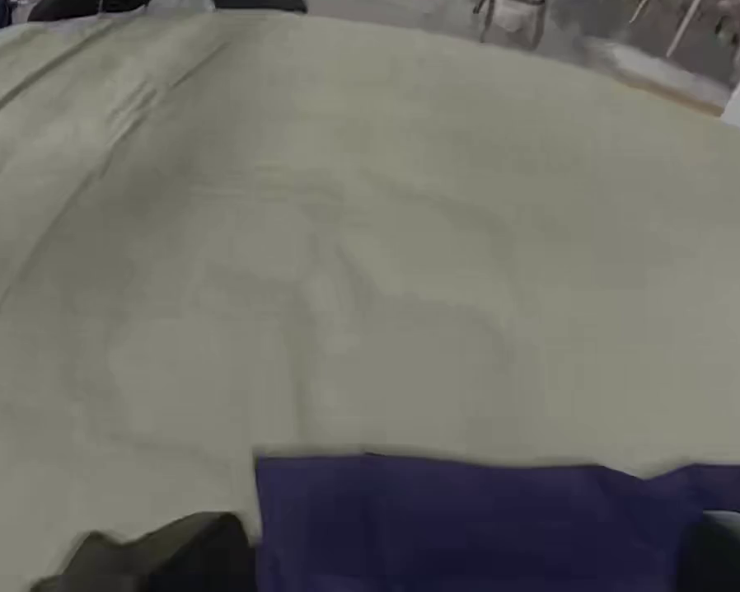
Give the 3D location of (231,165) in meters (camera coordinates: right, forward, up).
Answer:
(-0.129, 0.411, 0.117)

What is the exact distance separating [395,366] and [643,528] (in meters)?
0.17

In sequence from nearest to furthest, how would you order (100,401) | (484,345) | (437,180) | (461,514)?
(461,514), (100,401), (484,345), (437,180)

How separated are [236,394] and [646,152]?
57.7 centimetres

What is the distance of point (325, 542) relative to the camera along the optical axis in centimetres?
20.3

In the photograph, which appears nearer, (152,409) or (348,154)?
(152,409)

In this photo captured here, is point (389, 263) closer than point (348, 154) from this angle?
Yes

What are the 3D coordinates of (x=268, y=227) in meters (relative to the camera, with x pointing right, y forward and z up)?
(-0.079, 0.357, 0.052)

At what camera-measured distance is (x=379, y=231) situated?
14.32 inches

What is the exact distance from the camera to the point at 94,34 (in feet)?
2.25

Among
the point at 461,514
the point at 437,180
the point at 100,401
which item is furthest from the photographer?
the point at 437,180

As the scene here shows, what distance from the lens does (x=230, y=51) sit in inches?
24.02

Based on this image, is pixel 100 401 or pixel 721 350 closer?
pixel 100 401

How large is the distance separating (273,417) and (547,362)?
176 mm

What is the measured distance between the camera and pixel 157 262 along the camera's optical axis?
0.33 meters

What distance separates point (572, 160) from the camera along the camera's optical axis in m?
0.48

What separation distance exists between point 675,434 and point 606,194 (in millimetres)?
280

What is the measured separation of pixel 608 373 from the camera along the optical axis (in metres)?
0.29

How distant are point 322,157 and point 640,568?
1.331 feet

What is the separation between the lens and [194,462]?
233 millimetres

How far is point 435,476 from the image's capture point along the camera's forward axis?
8.91 inches

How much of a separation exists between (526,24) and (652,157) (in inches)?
97.90

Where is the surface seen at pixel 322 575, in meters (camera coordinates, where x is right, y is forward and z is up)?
(-0.027, 0.192, -0.127)
